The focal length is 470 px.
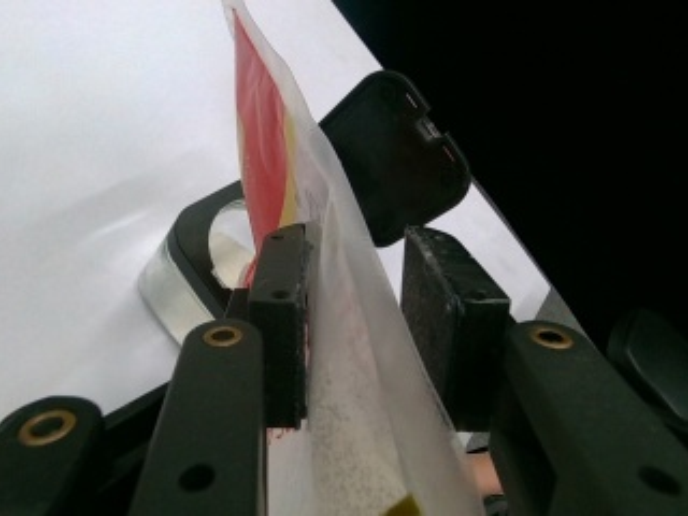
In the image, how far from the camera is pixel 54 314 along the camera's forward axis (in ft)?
0.781

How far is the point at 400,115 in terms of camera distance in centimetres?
21.6

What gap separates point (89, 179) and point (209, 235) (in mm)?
115

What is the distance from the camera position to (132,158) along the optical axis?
0.293 metres

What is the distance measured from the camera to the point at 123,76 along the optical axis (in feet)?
1.013

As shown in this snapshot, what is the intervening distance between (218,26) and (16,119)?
0.587 feet

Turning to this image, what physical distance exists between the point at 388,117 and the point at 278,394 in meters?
0.167

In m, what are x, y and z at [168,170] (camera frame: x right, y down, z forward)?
(-0.118, -0.058, 0.305)

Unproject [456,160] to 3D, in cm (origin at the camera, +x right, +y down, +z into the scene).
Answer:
(5.0, -4.3, 21.1)

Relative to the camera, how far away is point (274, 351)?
81 mm

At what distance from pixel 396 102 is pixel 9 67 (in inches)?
9.32

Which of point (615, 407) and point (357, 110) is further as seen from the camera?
point (357, 110)

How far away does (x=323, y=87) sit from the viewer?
1.371 ft

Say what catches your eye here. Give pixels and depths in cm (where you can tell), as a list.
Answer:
- container [185,267]: 20.9 cm
- bag [338,355]

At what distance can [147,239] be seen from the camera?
0.281 m

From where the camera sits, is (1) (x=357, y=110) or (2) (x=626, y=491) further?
(1) (x=357, y=110)

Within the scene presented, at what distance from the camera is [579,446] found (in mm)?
57

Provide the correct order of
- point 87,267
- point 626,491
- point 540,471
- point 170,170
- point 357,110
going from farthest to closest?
1. point 170,170
2. point 87,267
3. point 357,110
4. point 540,471
5. point 626,491
